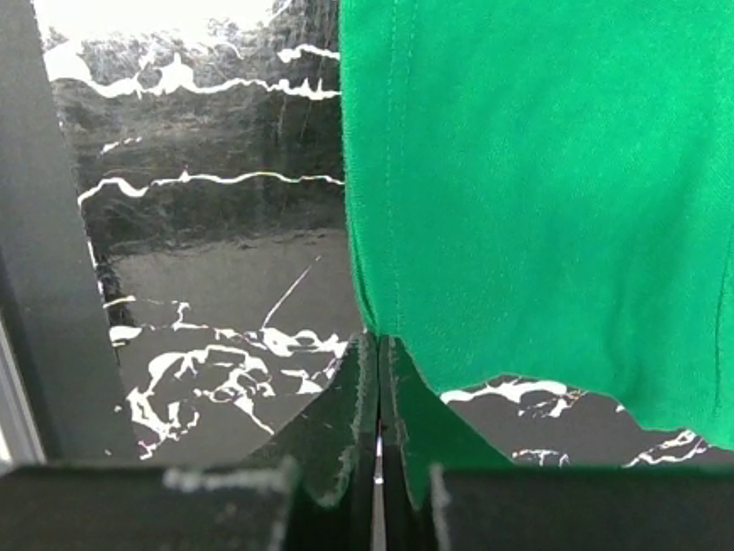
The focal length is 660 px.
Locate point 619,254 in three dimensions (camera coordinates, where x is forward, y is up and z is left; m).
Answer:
(0.216, 0.007, -0.084)

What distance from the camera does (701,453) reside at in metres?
0.259

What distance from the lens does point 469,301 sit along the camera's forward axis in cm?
21.4

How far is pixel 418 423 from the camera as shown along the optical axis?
0.093m

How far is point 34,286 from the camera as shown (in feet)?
0.737

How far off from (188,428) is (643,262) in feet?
0.545

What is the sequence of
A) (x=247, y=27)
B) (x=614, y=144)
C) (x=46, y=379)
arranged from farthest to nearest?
(x=46, y=379) > (x=614, y=144) > (x=247, y=27)

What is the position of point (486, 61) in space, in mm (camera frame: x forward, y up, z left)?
(187, 61, -34)

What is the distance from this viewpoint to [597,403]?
0.801 feet

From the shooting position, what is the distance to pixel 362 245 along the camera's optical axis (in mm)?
200

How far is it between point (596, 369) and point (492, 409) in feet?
0.130

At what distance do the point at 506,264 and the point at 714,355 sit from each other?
90mm

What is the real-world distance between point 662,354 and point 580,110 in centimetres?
9.4

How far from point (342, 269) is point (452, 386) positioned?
2.12 inches

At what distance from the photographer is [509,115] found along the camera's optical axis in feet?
0.636

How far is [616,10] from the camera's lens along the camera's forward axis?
18.3cm

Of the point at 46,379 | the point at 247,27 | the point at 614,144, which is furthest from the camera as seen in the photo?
the point at 46,379

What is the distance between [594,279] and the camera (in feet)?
0.719

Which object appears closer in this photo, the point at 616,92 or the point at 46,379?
the point at 616,92

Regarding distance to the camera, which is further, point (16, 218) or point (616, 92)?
point (16, 218)

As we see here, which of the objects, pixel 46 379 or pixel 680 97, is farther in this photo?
pixel 46 379

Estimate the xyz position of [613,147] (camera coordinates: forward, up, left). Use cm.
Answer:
(20.1, 3.9, -7.6)

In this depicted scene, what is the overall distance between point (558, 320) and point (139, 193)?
141 millimetres
